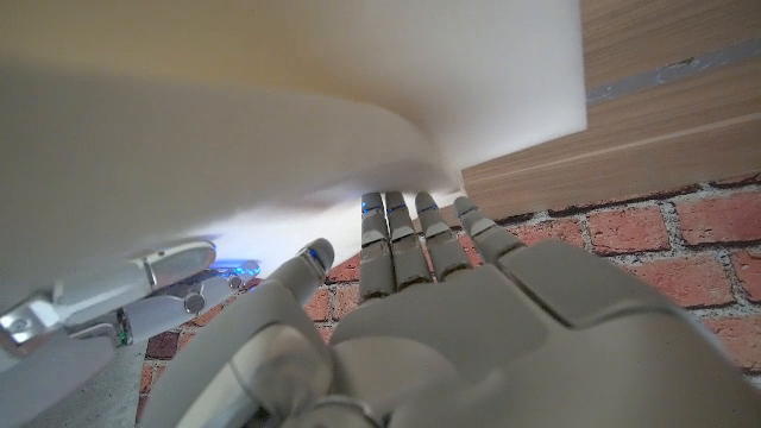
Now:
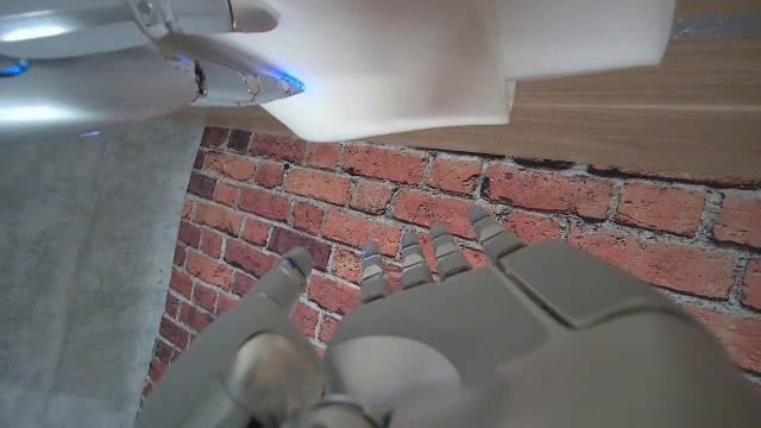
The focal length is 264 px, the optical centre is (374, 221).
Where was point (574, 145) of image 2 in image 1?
[529, 199]
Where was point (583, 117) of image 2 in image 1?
[528, 177]
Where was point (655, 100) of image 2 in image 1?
[584, 150]
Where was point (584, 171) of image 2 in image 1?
[546, 216]
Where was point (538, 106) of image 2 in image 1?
[486, 179]
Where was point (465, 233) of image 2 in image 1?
hidden
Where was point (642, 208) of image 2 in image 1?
[613, 235]
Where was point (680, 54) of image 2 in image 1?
[590, 115]
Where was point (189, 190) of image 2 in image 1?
[150, 356]
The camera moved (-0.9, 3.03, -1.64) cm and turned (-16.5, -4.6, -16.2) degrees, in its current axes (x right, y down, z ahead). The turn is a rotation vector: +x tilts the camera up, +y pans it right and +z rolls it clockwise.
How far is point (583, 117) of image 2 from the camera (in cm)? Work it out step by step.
Same point in image 1: (528, 177)
Lens distortion: small, but non-square pixels can throw off triangulation
Depth by eye ≈ 28.5 cm
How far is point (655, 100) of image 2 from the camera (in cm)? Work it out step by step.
Same point in image 1: (584, 150)
Lens distortion: small, but non-square pixels can throw off triangulation
Depth by eye ≈ 23.4 cm
